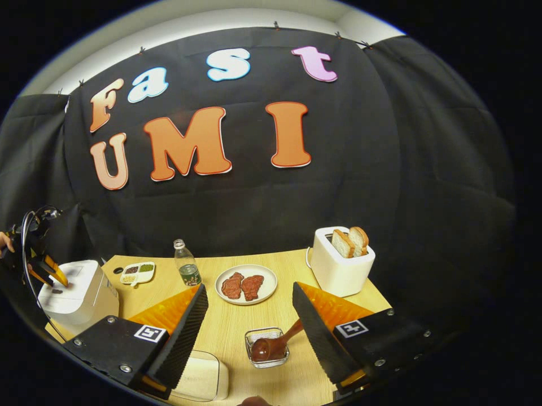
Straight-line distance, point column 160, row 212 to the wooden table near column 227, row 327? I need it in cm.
61.6 cm.
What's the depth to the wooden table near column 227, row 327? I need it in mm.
346 mm.
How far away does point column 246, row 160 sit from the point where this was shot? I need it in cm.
68.1 cm.
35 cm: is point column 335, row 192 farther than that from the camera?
Yes.
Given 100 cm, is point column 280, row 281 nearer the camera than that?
Yes.
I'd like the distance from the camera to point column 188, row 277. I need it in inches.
17.0 in.
